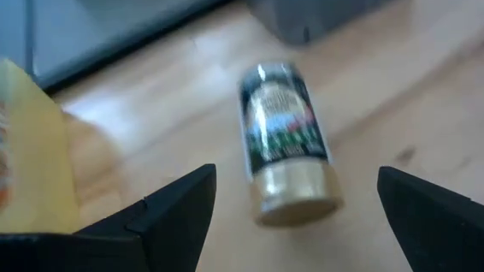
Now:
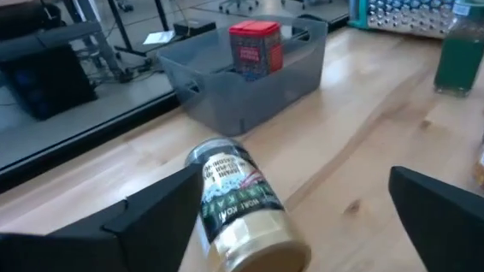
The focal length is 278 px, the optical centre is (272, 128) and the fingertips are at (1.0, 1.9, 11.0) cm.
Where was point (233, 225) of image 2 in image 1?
[274, 168]
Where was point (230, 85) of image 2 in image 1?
out of view
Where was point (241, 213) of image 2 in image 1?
[284, 156]
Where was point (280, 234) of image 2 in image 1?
[315, 189]
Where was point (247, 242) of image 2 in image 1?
[283, 190]
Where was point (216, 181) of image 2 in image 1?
[265, 118]
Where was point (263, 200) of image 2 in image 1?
[307, 146]
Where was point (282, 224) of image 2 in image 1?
[320, 179]
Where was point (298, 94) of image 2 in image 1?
out of view
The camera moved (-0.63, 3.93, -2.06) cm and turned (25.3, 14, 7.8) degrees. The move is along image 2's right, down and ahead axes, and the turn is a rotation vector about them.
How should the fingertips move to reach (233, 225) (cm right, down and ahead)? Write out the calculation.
Same point in image 1: (274, 168)
Lens distortion: small
With the camera's turn undone = (274, 168) rotated by (-25.3, -14, -7.8) degrees = (214, 320)
Disparity in y = 320 - 225 = 95 px
Pixels from centre = 320 - 128 = 192 px
Depth = (focal length · move down - pixels from centre · move ahead) / disparity = (278 · 3.93 - 192 · (-2.06)) / 95 = (1092.54 - (-395.52)) / 95 = 1488.06 / 95 = 15.7 cm
Right of the camera = (x - centre x) · depth / focal length = (233 - 272) · 15.7 / 278 = -2.2 cm
Down from the camera = (y - centre y) · depth / focal length = (225 - 128) · 15.7 / 278 = 5.5 cm
Offset = (right, down, depth) - fingertips = (-2.2, 5.5, 15.7) - (1.0, 1.9, 11.0) = (-3.2, 3.6, 4.7) cm
Would closing now pinch that exact spot? no
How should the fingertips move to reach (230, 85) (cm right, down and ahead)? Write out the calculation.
Same point in image 1: out of view, so can't triangulate
Estimated depth ≈ 28.2 cm
Right of the camera = (x - centre x) · depth / focal length = (230 - 272) · 28.2 / 278 = -4.3 cm
Down from the camera = (y - centre y) · depth / focal length = (85 - 128) · 28.2 / 278 = -4.4 cm
Offset = (right, down, depth) - fingertips = (-4.3, -4.4, 28.2) - (1.0, 1.9, 11.0) = (-5.3, -6.3, 17.2) cm
Would closing now pinch that exact spot? no
